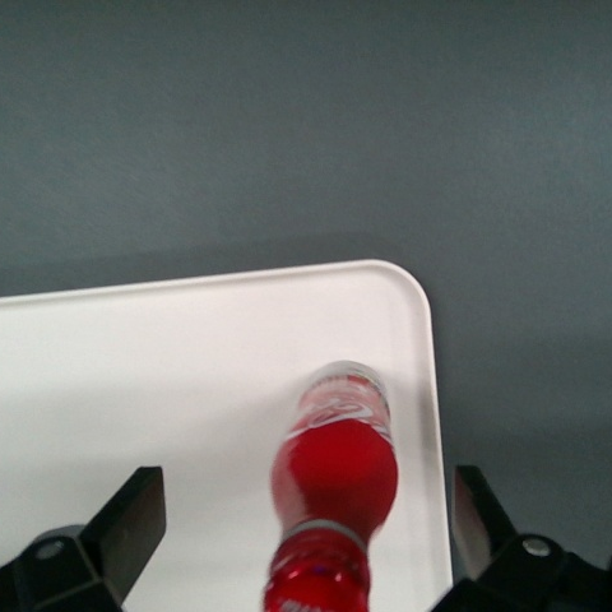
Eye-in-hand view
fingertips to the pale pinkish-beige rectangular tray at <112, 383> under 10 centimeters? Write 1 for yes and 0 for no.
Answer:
0
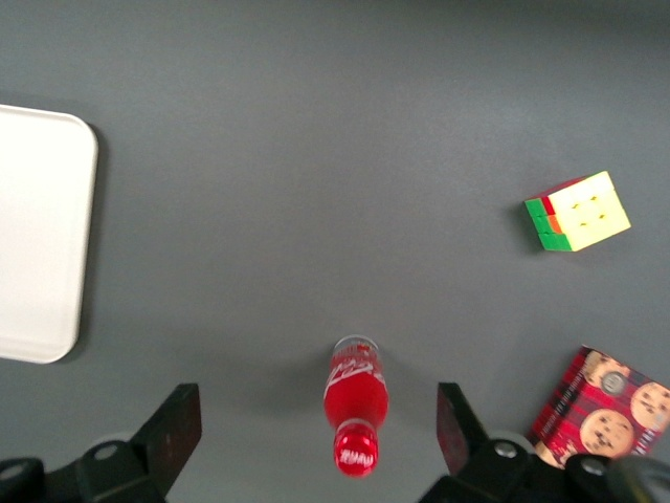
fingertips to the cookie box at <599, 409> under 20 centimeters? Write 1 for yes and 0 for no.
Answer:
0
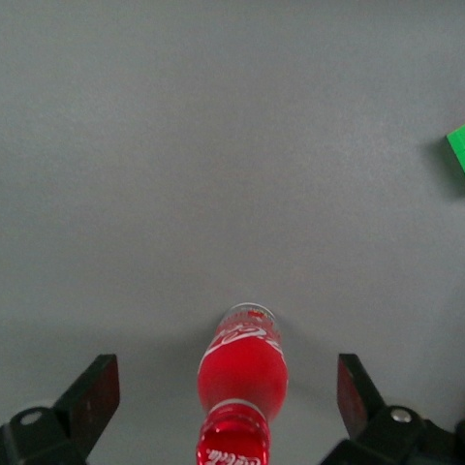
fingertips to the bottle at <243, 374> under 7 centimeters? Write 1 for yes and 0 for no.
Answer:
1
